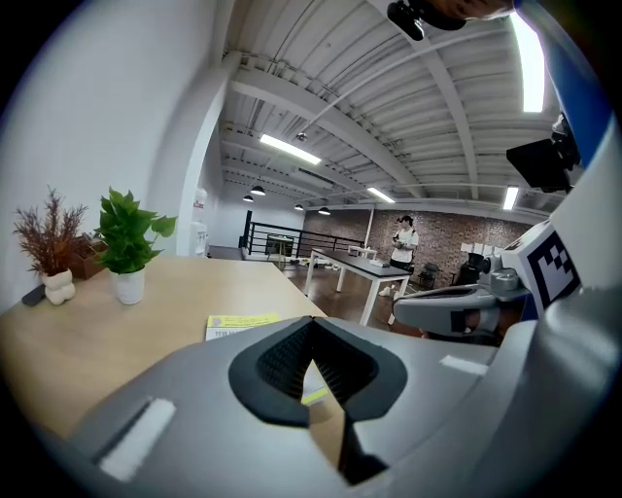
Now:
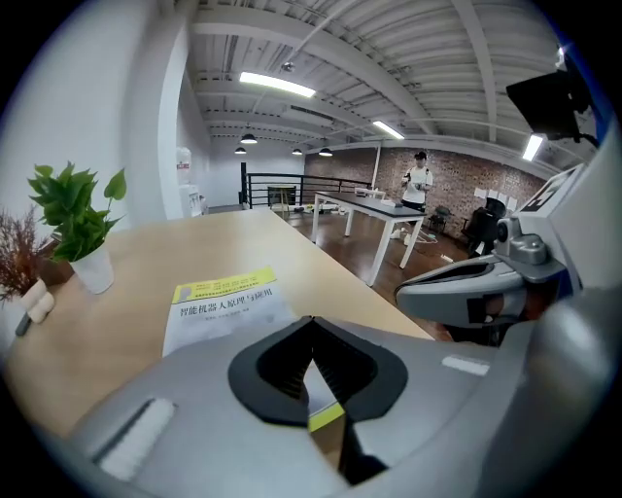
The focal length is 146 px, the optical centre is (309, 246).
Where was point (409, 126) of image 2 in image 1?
[400, 191]
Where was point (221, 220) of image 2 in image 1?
[232, 267]
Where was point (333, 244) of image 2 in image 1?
[325, 299]
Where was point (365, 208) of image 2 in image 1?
[355, 268]
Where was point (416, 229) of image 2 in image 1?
[402, 287]
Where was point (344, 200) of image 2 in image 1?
[336, 259]
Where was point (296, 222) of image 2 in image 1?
[291, 273]
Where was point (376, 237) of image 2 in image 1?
[365, 294]
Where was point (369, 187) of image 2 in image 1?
[362, 245]
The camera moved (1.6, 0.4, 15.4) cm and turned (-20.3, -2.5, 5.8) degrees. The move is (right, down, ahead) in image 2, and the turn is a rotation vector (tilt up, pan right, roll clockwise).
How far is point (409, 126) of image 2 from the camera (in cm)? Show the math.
In image 1: (400, 191)
Lens distortion: too large to triangulate
Depth ≈ 294.9 cm
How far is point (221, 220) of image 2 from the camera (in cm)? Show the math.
In image 1: (232, 267)
Lens distortion: too large to triangulate
Depth ≈ 59.3 cm
